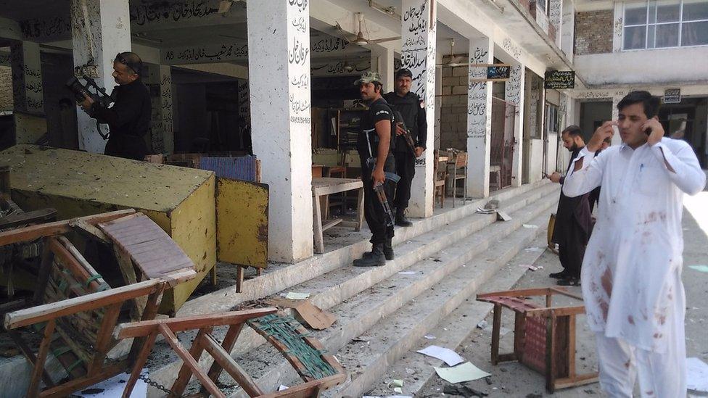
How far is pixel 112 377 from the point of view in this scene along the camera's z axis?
2.35 metres

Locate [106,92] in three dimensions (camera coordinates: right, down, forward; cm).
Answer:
(-209, -90, 411)

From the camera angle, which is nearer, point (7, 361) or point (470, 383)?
point (7, 361)

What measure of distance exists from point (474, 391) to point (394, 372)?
564 millimetres

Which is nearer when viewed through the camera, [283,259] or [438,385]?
[438,385]

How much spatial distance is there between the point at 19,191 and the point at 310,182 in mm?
2254

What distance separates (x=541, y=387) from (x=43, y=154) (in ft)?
12.1

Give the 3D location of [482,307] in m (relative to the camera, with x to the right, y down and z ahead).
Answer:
(1.32, 1.12, 4.99)

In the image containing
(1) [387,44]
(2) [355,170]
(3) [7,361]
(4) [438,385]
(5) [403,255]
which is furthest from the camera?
(1) [387,44]

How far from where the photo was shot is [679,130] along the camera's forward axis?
180 inches

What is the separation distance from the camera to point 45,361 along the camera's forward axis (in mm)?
2115

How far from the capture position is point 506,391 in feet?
11.0

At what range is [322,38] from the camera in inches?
408

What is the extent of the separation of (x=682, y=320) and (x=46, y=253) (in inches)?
124

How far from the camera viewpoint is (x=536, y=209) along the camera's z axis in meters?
10.4

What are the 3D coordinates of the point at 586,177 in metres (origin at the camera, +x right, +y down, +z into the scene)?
(1.36, -0.13, 2.86)

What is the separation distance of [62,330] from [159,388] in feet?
1.71

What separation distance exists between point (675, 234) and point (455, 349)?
205cm

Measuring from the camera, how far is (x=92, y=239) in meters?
2.51

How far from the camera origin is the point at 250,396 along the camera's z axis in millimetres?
2020

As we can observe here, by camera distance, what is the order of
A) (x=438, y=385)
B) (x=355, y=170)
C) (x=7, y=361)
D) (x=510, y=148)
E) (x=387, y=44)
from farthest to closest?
(x=510, y=148)
(x=387, y=44)
(x=355, y=170)
(x=438, y=385)
(x=7, y=361)

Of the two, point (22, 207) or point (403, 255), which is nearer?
point (22, 207)

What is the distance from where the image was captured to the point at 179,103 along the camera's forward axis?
51.2 ft
